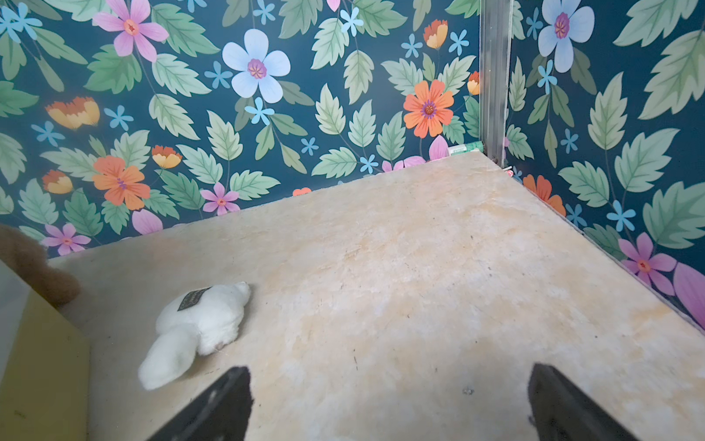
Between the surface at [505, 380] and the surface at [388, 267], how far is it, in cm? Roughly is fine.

15 cm

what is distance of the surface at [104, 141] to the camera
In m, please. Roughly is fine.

0.46 m

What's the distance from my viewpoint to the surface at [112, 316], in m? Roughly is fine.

0.36 m

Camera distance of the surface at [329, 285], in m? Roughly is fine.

0.31 m

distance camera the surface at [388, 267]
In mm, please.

315 mm

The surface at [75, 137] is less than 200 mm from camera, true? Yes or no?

No

